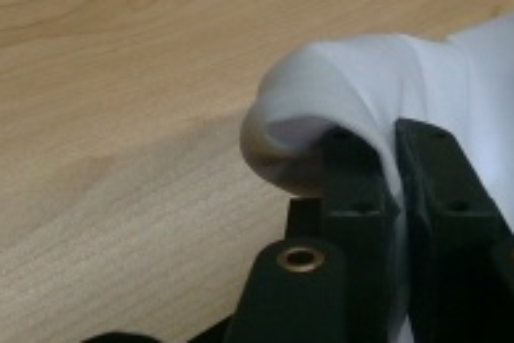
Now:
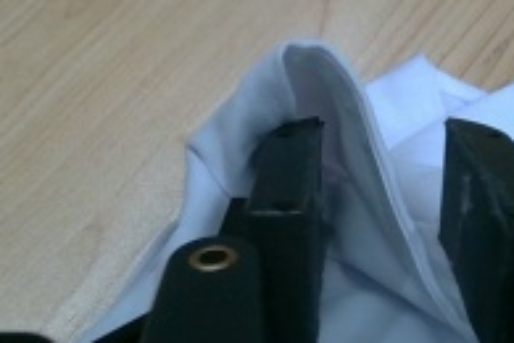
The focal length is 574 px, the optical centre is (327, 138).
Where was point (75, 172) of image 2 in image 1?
[315, 37]
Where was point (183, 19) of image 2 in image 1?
out of view
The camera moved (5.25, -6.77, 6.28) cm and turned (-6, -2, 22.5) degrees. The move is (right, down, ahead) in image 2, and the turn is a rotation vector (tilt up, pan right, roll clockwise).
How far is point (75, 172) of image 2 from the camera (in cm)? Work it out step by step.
In image 1: (315, 37)
Lens distortion: small
Corrected for the turn = (315, 37) rotated by (6, 2, -22.5) degrees = (284, -16)
Disparity in x = 284 - 75 = 209 px
Pixels from centre = 284 - 327 = -43 px
Depth = (focal length * move right - pixels from centre * move ahead) / disparity = (574 * 5.25 - (-43) * 6.28) / 209 = (3013.5 - (-270.04)) / 209 = 3283.54 / 209 = 15.7 cm
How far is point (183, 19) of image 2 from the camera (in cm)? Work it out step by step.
In image 1: out of view, so can't triangulate
Estimated depth: about 18.1 cm
